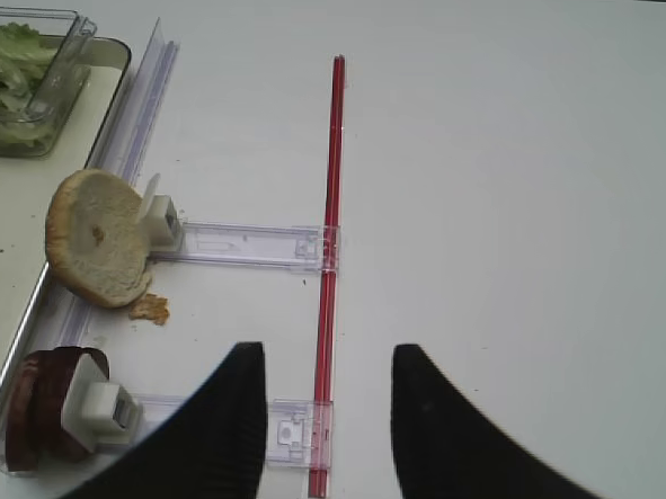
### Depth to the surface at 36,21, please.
49.4 cm.

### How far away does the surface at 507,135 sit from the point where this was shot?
49.3 cm.

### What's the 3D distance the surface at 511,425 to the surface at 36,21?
51.3 cm.

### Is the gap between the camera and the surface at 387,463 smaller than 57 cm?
Yep.

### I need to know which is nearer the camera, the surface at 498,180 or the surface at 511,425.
The surface at 511,425.

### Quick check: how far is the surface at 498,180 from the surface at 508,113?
8.8 cm.

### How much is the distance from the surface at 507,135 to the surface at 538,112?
4.8 cm.

